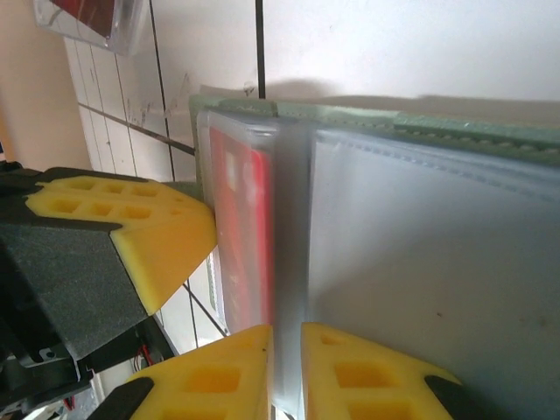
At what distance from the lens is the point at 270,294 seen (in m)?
0.100

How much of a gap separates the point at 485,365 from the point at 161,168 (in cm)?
20.1

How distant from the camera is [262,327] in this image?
86 millimetres

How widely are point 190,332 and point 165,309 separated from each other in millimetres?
69

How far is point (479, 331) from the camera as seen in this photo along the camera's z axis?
0.060 m

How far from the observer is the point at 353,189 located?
0.242ft

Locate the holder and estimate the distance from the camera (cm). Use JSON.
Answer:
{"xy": [455, 127], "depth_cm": 5.8}

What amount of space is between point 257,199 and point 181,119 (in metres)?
0.098

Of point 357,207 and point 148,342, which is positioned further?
point 148,342

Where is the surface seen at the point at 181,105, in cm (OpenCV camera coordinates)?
(-4.7, -5.2, 16.4)

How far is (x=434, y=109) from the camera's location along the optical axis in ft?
0.204

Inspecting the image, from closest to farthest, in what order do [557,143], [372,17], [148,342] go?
[557,143] → [372,17] → [148,342]

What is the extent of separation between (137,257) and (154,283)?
1.2 cm

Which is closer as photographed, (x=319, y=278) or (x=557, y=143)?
(x=557, y=143)

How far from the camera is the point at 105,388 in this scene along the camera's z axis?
531mm

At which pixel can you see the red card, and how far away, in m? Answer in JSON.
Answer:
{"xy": [248, 227], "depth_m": 0.102}

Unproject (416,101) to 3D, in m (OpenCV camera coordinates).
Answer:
(0.026, -0.021, 0.065)

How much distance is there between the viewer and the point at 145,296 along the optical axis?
0.117m

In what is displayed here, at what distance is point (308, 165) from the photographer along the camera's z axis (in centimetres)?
8.3
